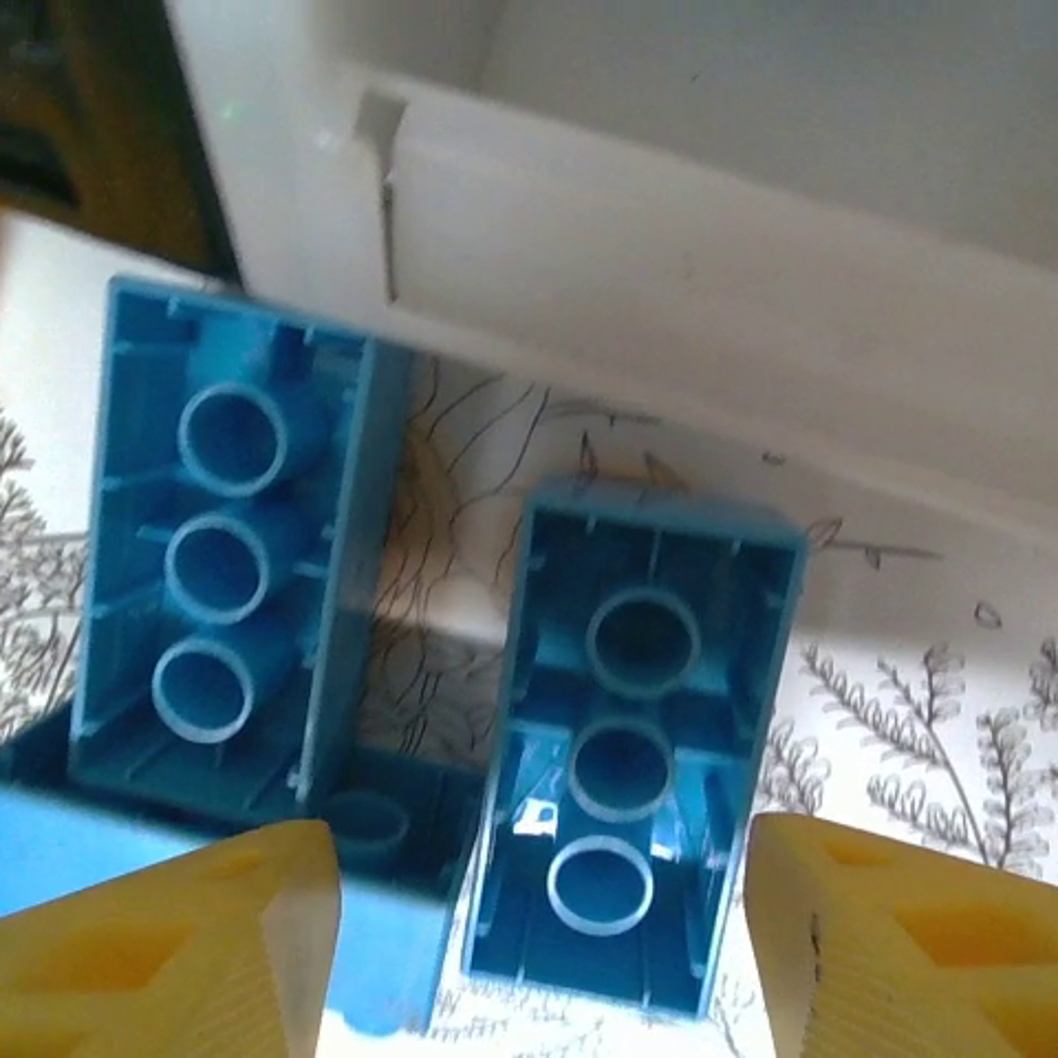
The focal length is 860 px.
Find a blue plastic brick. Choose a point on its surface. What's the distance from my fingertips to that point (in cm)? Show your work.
Where the fingertips would meet: at (542, 856), depth: about 9.3 cm
Blue plastic brick: at (653, 600), depth: about 10.4 cm
Forward = object depth - fingertip depth = 10.4 - 9.3 = 1.1 cm
Right of the fingertips: about 1.4 cm
Down from the fingertips: about -2.7 cm
Total distance = sqrt(forward^2 + right^2 + down^2) = sqrt(1.1^2 + 1.4^2 + (-2.7)^2) = 3.2 cm
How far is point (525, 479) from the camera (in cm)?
11.9
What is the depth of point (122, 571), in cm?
10.7
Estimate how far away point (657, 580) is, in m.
0.112
